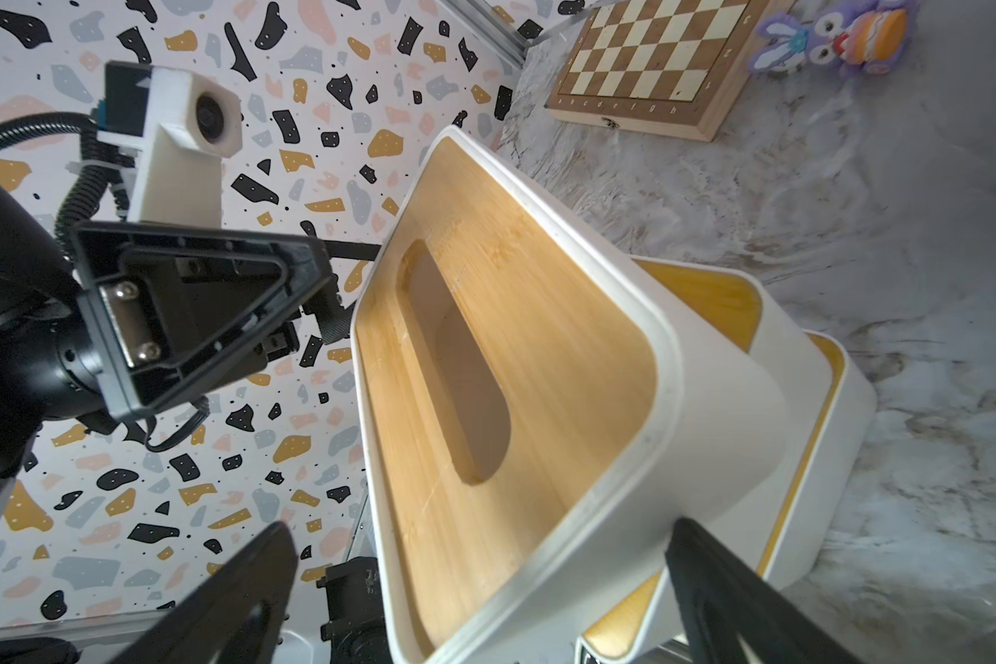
1. how much further does the gripper need to advance to be level with the chessboard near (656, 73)
375 millimeters.
2. how much further does the gripper need to advance to be level with the small purple plush toy
232 millimeters.
3. How far do I need to slide sideways to line up with the chessboard?
Right by 166 millimeters.
4. Operator question: is the small purple plush toy to the gripper's left in this view? (Y/N)
N.
5. how much up/down does the arm need to go, in the gripper's own frame, to face the chessboard straight on
Up by 124 millimeters.
